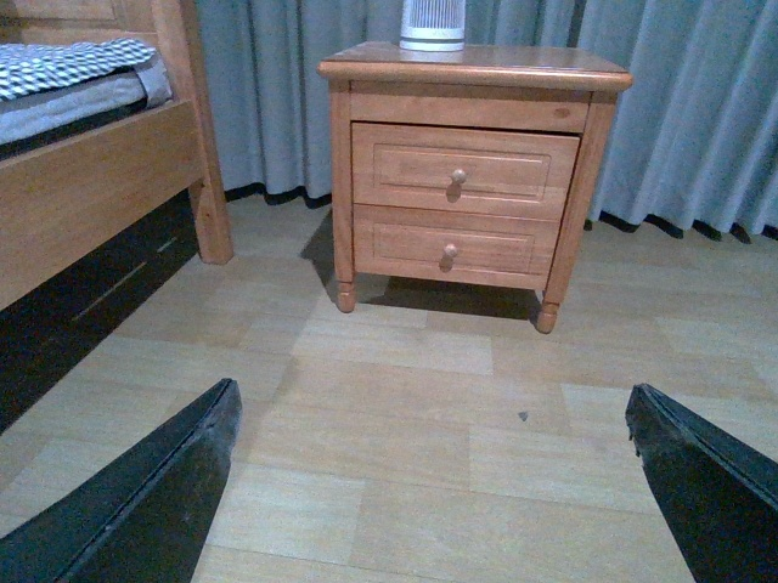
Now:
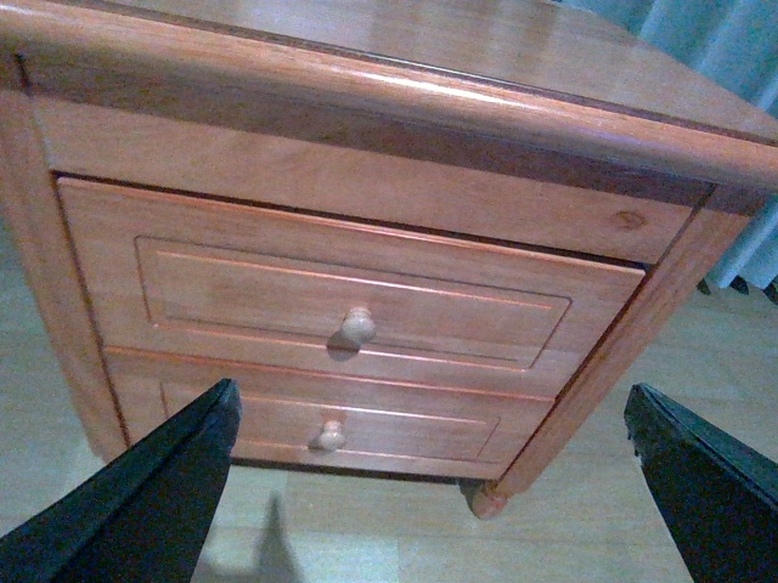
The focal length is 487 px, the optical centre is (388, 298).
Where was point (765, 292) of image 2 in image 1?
out of view
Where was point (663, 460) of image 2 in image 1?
on the gripper
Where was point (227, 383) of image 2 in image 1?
on the gripper
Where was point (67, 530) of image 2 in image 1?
on the gripper
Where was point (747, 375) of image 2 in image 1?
out of view
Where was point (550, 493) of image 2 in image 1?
hidden
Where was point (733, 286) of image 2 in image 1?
out of view
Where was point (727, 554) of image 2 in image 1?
on the gripper
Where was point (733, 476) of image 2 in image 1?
on the gripper
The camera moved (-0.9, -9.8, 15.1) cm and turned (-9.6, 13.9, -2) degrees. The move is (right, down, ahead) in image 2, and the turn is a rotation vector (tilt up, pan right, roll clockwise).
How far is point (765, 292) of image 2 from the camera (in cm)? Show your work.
In image 1: out of view, so can't triangulate
Depth by eye ≈ 117.9 cm
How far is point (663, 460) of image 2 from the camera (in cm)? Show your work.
In image 1: it moves with the camera, so can't triangulate
Depth by eye ≈ 8.9 cm
